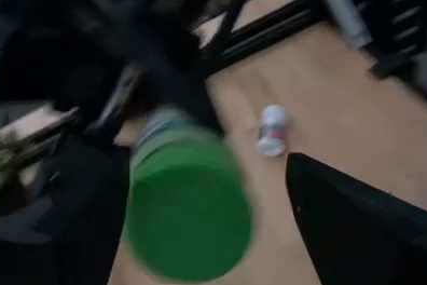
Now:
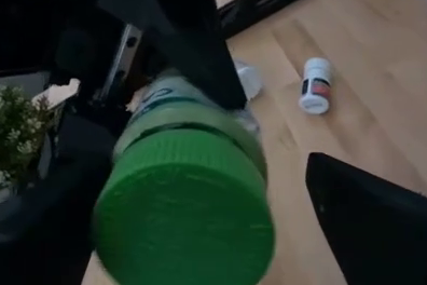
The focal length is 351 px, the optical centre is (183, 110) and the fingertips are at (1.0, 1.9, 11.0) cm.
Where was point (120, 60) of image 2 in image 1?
[117, 96]
